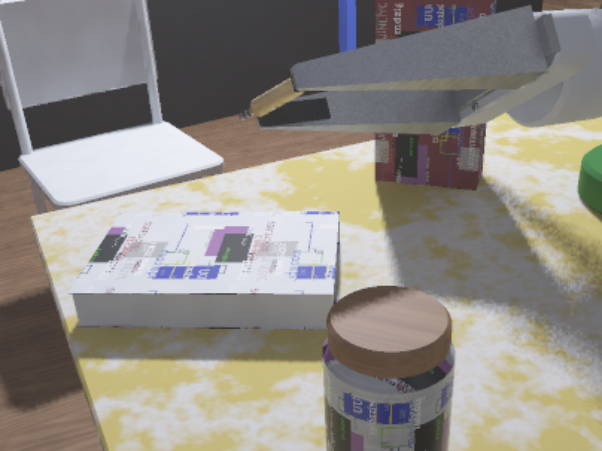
The real-world distance between the plug at (x=271, y=100) and the jar at (x=388, y=395) is approximately 5.9 inches.
The book at (x=212, y=271) appears at a camera distance of 20.4 inches.
The plug at (x=271, y=100) appears at a camera distance of 13.7 inches.
The range from the camera to the jar at (x=388, y=395) is 12.5 inches.
A string stretched from the book at (x=212, y=271) to pixel (x=464, y=299) would measure 7.3 inches.
The 3D distance between pixel (x=398, y=438) and pixel (x=386, y=8) comes to 16.9 inches.
The z-distance from the camera to pixel (x=386, y=8) is 25.4 inches.
Comparing pixel (x=215, y=244) with pixel (x=377, y=180), the nearer to the camera is pixel (x=215, y=244).
